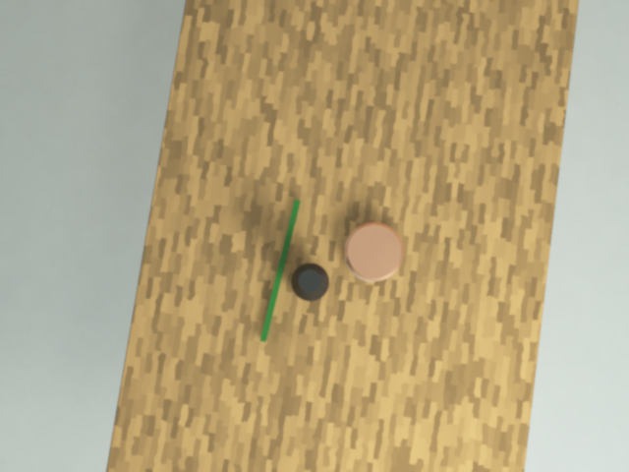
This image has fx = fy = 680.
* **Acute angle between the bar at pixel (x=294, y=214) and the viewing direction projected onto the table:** 13°
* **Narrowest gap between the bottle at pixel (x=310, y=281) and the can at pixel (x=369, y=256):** 3.4 cm
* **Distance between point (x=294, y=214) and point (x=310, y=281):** 16.2 cm
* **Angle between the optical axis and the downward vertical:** 5°
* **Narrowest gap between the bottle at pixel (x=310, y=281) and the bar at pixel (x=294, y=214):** 1.7 cm
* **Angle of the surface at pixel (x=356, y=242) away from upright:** 89°
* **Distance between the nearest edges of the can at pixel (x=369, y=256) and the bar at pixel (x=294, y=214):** 7.9 cm
